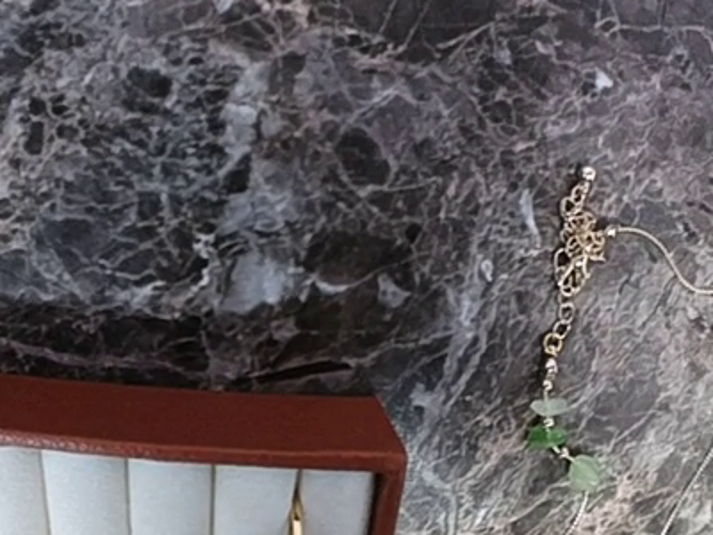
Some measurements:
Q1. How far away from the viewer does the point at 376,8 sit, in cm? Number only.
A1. 10.1

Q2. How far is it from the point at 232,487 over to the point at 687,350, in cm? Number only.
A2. 10.5

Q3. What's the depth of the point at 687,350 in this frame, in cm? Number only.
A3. 12.9

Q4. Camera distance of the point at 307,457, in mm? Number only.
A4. 93

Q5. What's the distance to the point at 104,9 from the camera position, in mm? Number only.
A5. 92

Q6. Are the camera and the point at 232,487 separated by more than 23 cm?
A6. no

